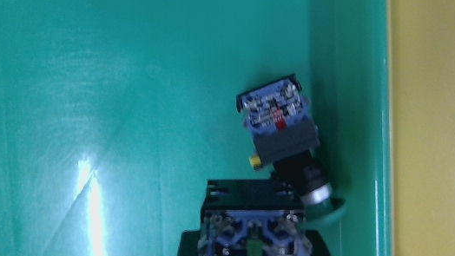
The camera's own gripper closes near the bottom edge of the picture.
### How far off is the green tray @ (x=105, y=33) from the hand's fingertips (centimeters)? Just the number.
14.8

